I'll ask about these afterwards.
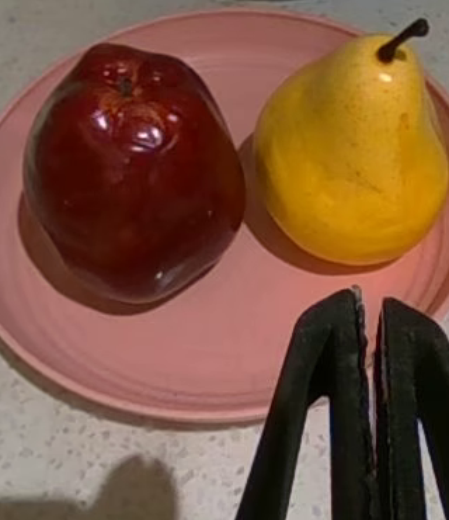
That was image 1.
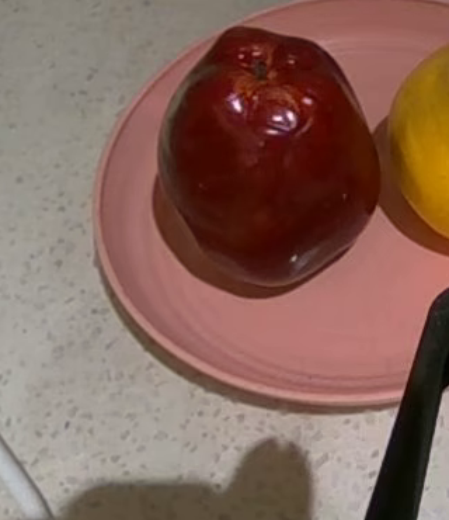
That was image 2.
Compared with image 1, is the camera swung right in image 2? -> no
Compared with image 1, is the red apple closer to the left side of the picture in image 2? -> no
